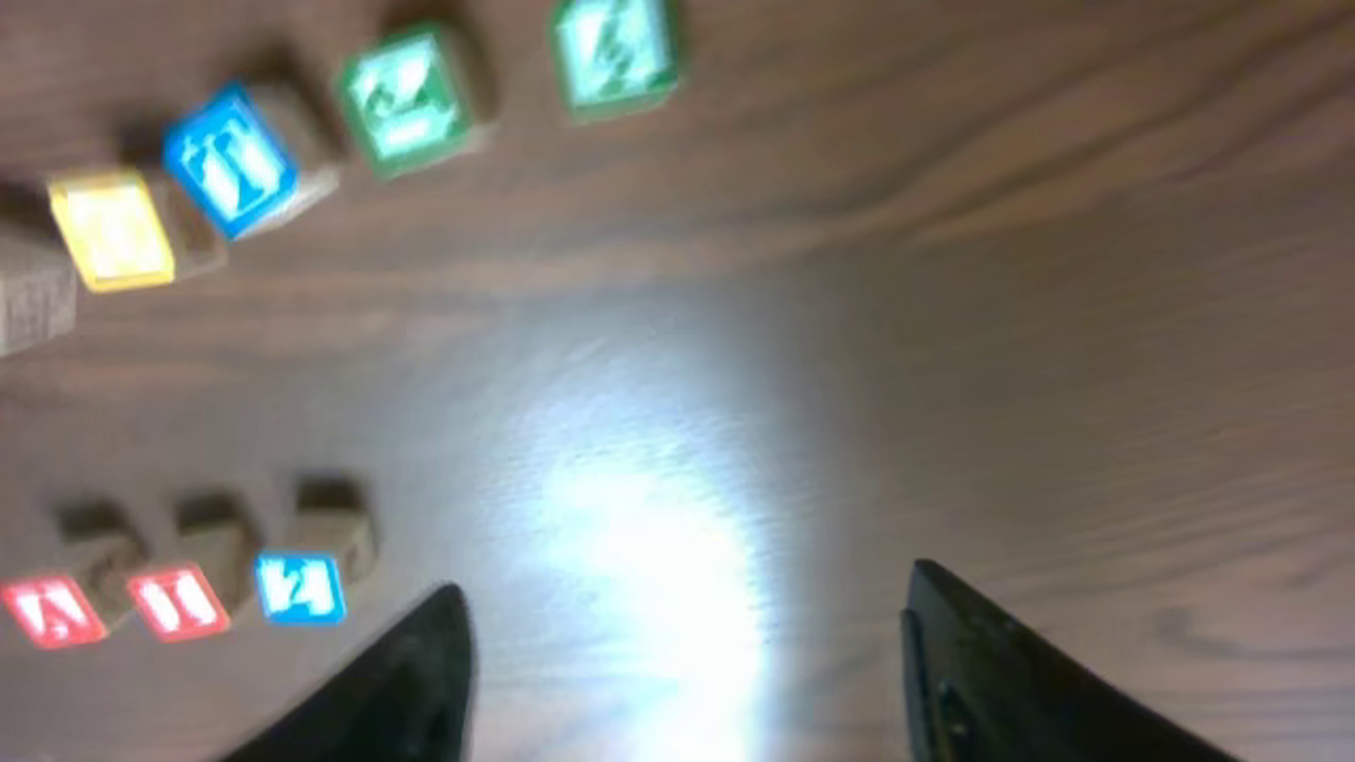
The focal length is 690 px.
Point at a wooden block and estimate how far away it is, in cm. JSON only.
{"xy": [34, 263], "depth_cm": 22.8}
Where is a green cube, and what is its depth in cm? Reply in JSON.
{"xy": [407, 87], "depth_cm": 19.4}
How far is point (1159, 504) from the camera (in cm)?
27.5
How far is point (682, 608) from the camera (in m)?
0.296
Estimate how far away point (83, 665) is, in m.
0.310
